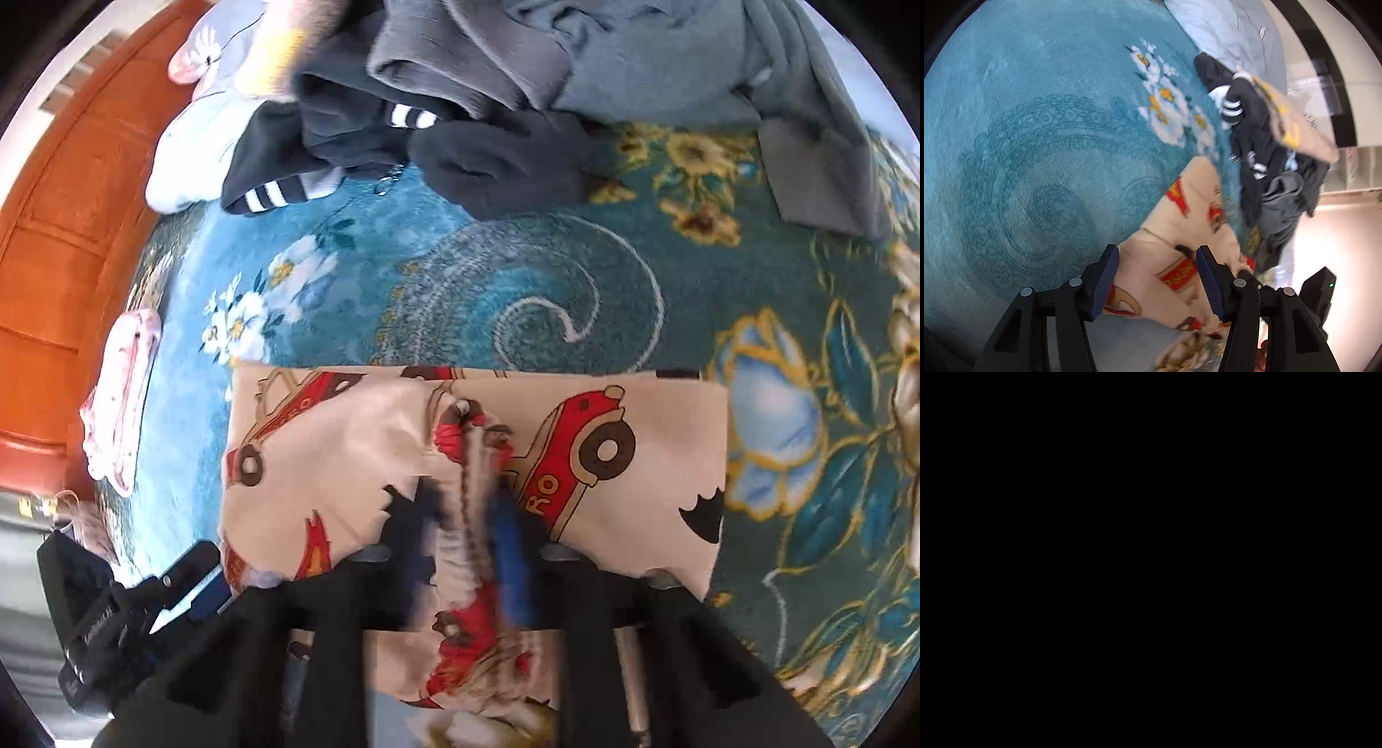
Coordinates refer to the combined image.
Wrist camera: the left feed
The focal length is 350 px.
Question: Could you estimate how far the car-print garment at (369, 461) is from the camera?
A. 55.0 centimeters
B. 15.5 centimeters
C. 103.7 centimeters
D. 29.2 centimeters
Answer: B. 15.5 centimeters

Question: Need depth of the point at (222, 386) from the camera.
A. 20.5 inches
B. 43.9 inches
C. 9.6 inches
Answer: C. 9.6 inches

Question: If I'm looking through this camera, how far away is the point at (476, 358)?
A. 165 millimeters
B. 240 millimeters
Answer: A. 165 millimeters

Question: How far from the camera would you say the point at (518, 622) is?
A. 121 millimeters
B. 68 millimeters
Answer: B. 68 millimeters

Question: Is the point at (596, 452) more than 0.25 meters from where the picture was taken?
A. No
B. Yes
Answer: A. No

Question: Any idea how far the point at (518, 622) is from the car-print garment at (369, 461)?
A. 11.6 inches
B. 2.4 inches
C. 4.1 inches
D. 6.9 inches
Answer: C. 4.1 inches

